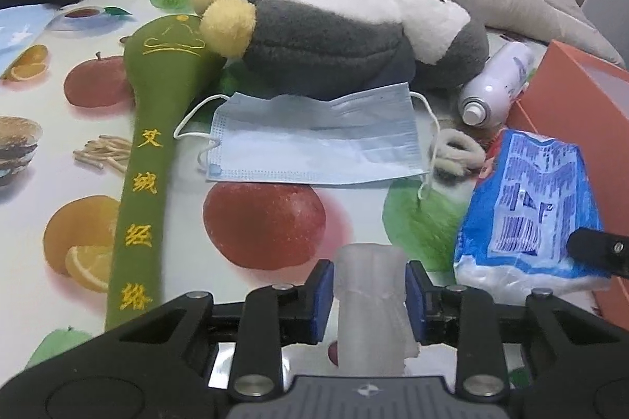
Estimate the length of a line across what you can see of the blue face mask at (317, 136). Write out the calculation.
Actual span ≈ 16.9 cm
Edge pixels: (212, 143), (417, 131)
Span in pixels = √((417 − 212)² + (143 − 131)²) = 205 px
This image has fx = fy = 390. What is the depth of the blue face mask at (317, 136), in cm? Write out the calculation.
Distance from the camera = focal length × actual span / span in pixels = 390 × 16.9 / 205 = 32.2 cm
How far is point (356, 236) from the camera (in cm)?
27.3
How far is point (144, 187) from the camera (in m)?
0.208
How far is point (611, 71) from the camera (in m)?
0.411
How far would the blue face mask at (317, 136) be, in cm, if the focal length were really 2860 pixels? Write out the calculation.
Distance from the camera = focal length × actual span / span in pixels = 2860 × 16.9 / 205 = 235.8 cm
